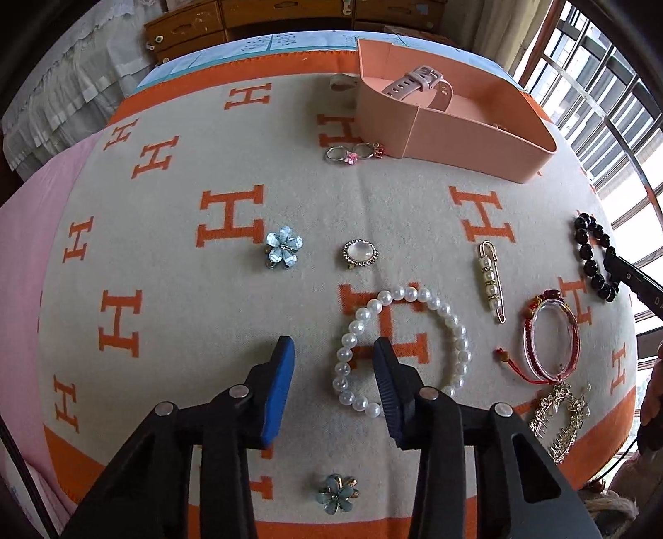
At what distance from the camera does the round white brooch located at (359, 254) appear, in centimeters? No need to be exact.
Somewhere near 14 cm.
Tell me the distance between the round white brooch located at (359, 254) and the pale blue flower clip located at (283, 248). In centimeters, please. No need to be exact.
Just about 4 cm.
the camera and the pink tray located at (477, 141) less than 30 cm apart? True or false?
True.
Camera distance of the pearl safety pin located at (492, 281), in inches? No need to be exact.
It's about 5 in away.
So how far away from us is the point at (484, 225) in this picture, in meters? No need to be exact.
The camera is 0.15 m from the point at (484, 225).
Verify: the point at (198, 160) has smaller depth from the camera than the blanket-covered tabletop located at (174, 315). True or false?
False.
